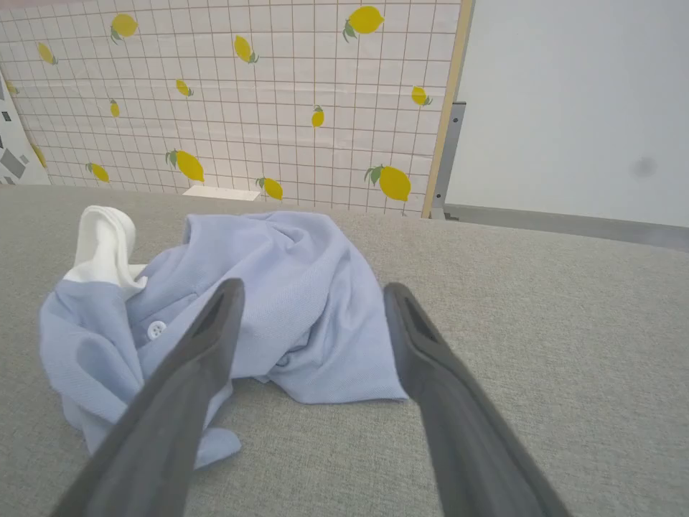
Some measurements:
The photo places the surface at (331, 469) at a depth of 19.7 cm.
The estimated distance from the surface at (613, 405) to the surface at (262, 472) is 22.3 cm.
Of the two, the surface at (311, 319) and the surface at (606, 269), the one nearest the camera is the surface at (311, 319).
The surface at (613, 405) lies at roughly 24.2 cm from the camera.
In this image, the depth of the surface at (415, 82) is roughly 80.2 cm.
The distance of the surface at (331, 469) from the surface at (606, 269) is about 33.9 cm.
